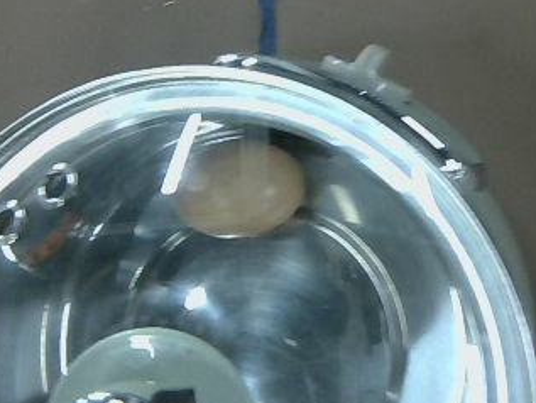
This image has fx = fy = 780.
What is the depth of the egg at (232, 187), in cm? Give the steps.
Physical size ≈ 5.6 cm
Opposite edges: (178, 187), (305, 187)
Apparent size = 305 - 178 = 127 px
Distance = focal length × physical size / apparent size = 780 × 5.6 / 127 = 34.4 cm
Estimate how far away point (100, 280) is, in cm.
35.6
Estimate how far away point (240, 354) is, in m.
0.367
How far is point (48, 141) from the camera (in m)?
0.290
